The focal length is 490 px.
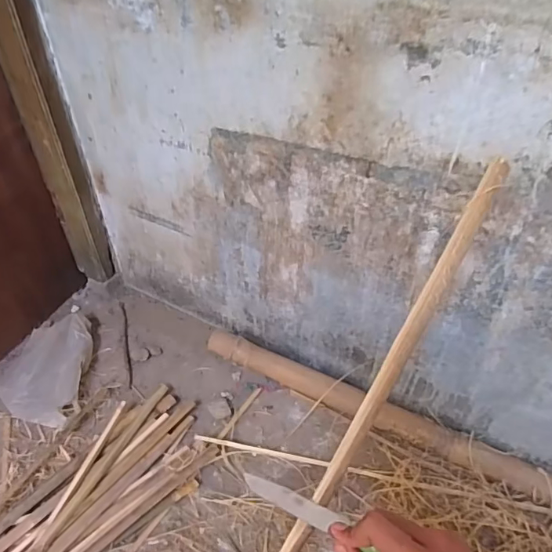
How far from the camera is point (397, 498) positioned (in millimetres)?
967

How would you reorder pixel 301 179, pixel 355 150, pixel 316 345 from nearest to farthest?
pixel 355 150 < pixel 301 179 < pixel 316 345

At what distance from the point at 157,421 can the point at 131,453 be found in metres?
0.100

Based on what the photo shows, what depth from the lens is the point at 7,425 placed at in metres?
1.110

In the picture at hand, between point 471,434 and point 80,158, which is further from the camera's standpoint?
point 80,158

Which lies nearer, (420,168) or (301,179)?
(420,168)

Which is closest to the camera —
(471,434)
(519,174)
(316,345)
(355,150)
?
(519,174)

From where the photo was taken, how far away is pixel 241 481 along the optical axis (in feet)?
3.389

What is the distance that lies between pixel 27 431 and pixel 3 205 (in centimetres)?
57.4

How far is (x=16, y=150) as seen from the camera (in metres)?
1.193

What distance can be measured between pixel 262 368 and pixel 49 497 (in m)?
0.581

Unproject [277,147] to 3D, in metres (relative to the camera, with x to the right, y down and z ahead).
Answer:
(-0.004, -0.223, 0.912)

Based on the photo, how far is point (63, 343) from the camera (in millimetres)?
1246

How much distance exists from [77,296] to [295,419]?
79.7 cm

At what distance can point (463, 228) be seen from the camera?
0.444 metres

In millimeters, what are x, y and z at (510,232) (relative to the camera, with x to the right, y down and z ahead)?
(345, -58, 789)

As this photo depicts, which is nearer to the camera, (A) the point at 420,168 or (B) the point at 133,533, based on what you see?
(A) the point at 420,168

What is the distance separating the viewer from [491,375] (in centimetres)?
97.1

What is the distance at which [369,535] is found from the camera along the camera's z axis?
34.3 centimetres

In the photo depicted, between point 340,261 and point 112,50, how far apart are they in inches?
23.69

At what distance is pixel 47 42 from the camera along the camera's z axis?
1.043m

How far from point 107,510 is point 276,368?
0.524m

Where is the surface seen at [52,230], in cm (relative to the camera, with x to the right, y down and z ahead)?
(-64.1, -12.6, 135.5)
